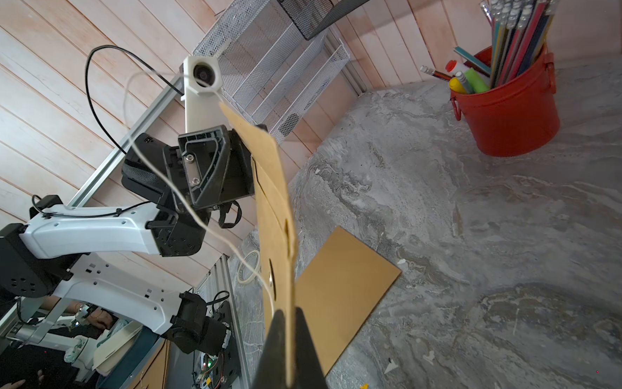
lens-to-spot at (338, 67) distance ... 69.6 cm
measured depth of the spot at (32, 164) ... 52.8 cm
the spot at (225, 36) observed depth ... 54.0 cm
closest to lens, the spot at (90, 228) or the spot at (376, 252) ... the spot at (90, 228)
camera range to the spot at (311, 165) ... 77.6 cm
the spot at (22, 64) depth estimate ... 47.9 cm
